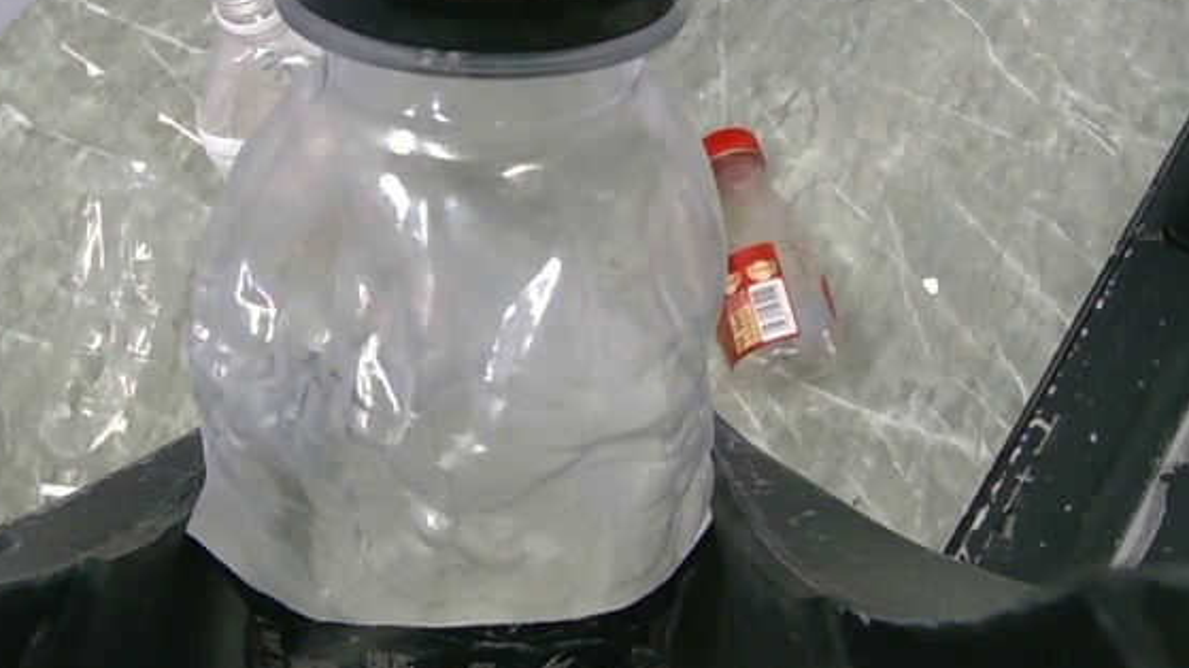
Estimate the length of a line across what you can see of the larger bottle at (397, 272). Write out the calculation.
Real size ≈ 4.9 cm
Edges: (197, 275), (722, 269)
Apparent size = √((722 − 197)² + (275 − 269)²) = 525 px
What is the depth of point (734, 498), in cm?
9.1
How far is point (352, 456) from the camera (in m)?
0.08
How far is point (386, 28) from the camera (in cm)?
7.2
